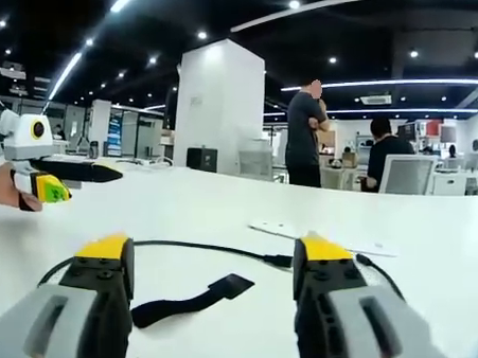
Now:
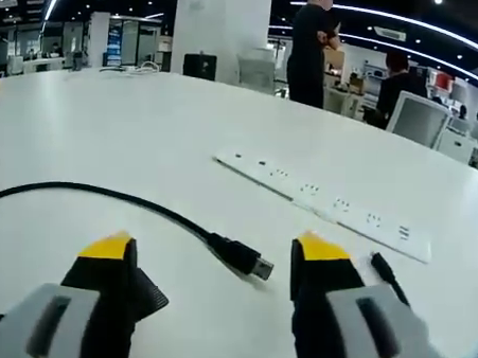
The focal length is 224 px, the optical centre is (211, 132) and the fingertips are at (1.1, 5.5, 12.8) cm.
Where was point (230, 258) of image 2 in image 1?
[279, 263]
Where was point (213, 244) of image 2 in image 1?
[267, 259]
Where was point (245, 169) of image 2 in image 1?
[272, 230]
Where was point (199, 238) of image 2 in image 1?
[258, 260]
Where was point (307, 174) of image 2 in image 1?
[314, 227]
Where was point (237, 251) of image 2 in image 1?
[282, 258]
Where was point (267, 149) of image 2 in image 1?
[283, 217]
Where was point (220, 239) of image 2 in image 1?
[270, 256]
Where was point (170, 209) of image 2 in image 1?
[237, 249]
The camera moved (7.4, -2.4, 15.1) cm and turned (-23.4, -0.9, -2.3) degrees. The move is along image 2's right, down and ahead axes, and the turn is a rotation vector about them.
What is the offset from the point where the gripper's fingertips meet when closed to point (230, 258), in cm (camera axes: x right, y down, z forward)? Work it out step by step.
Same point in image 1: (279, 263)
Lens distortion: too large to triangulate
Depth ≈ 13.3 cm
Right of the camera ≈ 1.3 cm
Down from the camera ≈ 8.5 cm
Offset = (right, down, depth) - fingertips = (1.3, 8.5, 13.3) - (1.1, 5.5, 12.8) = (0.2, 3.0, 0.5) cm
If I closed now, would that point be between the fingertips? no
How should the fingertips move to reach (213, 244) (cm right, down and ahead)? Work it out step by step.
Same point in image 1: (267, 259)
Lens distortion: too large to triangulate
Depth ≈ 14.7 cm
Right of the camera ≈ 0.1 cm
Down from the camera ≈ 8.1 cm
Offset = (right, down, depth) - fingertips = (0.1, 8.1, 14.7) - (1.1, 5.5, 12.8) = (-1.0, 2.6, 1.9) cm
If I closed now, would that point be between the fingertips? no
